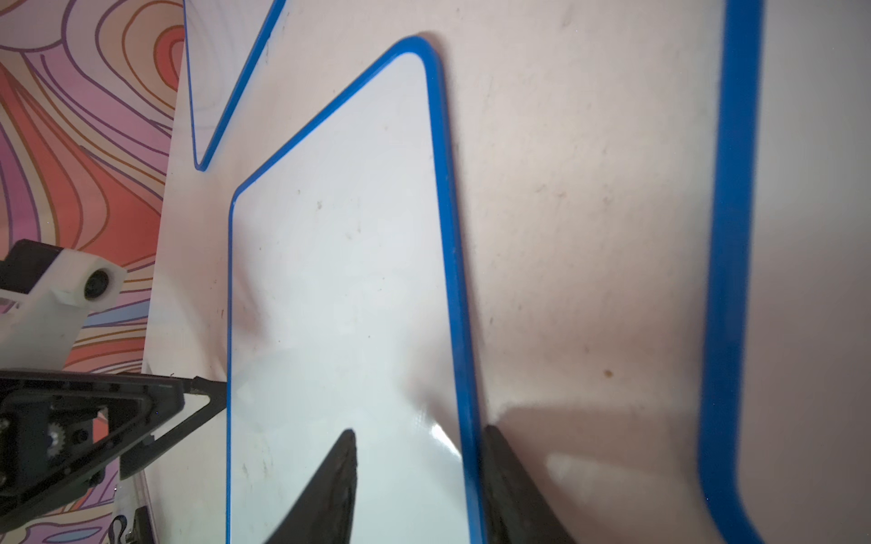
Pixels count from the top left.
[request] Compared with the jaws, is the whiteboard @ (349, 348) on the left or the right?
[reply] left
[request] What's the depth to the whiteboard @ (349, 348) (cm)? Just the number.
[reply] 14.9
